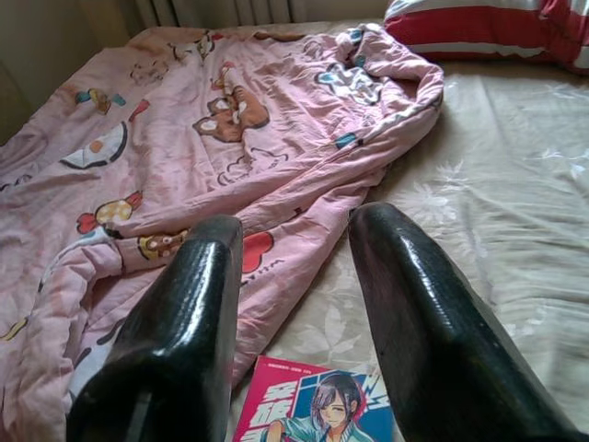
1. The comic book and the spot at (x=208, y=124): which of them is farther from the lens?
The spot at (x=208, y=124)
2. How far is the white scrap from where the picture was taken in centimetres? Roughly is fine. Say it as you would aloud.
Not in frame
